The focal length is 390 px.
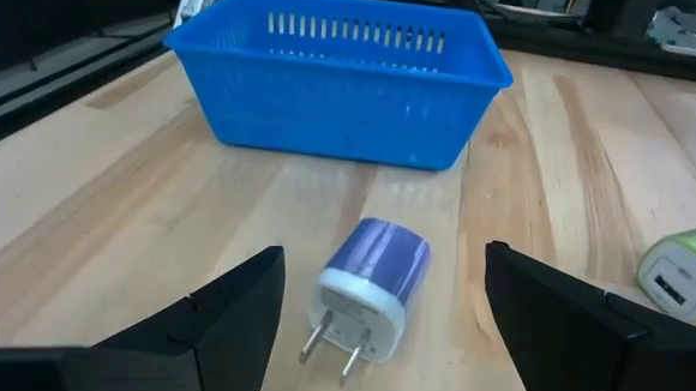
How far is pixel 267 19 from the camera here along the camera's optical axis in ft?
0.848

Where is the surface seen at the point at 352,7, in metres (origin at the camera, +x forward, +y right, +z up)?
(0.251, 0.003, 0.120)

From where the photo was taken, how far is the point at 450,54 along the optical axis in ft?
0.815

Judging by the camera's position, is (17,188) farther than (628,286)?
Yes

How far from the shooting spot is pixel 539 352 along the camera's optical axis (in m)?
0.080

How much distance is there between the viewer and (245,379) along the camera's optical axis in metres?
0.078

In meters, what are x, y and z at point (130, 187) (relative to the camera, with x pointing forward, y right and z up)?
(0.182, -0.100, 0.004)

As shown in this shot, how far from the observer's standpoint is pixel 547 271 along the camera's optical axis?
8.4cm

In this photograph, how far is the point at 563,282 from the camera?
0.078 metres

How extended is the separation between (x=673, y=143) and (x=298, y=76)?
252mm

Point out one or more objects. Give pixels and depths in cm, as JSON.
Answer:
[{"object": "small purple-and-white plug charger", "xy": [365, 292], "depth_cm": 11.0}]

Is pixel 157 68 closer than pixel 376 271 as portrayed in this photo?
No

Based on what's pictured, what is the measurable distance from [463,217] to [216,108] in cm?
12.9

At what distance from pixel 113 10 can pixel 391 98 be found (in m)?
0.385

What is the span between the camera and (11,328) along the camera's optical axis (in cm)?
12.6

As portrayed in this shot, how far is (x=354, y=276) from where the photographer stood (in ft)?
0.371

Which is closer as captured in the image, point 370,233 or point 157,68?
point 370,233

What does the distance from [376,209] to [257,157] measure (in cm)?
7.0
